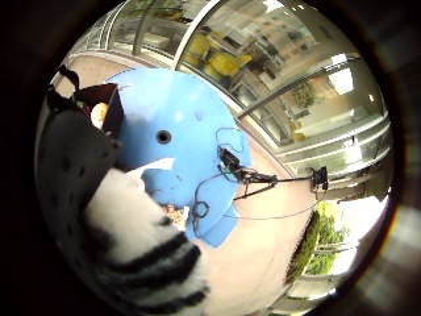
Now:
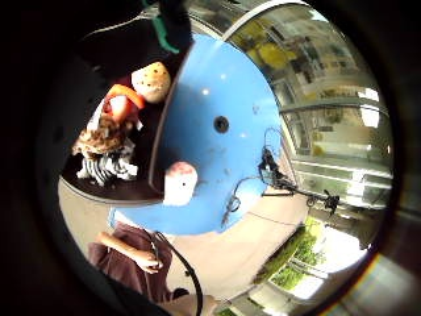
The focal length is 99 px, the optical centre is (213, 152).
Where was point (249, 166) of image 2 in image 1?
[206, 168]
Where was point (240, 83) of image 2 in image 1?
[178, 98]
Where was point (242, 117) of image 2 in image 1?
[185, 126]
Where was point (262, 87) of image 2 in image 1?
[203, 94]
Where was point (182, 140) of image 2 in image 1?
[132, 157]
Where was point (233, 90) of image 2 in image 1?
[171, 106]
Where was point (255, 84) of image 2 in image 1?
[195, 94]
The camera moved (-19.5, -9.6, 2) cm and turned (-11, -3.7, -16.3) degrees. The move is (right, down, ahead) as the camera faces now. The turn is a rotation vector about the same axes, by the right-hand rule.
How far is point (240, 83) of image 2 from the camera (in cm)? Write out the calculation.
In image 1: (178, 98)
Lens distortion: too large to triangulate
Depth by eye ≈ 41.8 cm
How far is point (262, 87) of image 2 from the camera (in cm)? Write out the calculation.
In image 1: (203, 94)
Lens distortion: too large to triangulate
Depth by eye ≈ 48.8 cm
